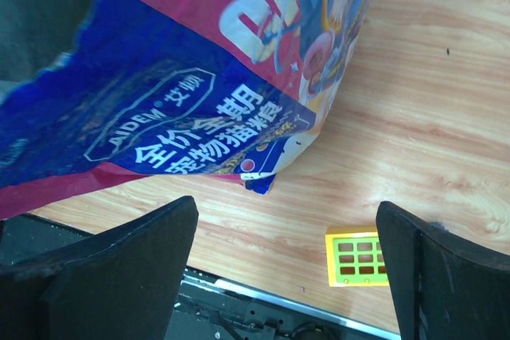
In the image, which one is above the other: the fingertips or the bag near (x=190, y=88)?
the bag near (x=190, y=88)
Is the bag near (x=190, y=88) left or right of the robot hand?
left
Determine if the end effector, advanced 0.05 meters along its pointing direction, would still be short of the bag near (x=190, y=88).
nope
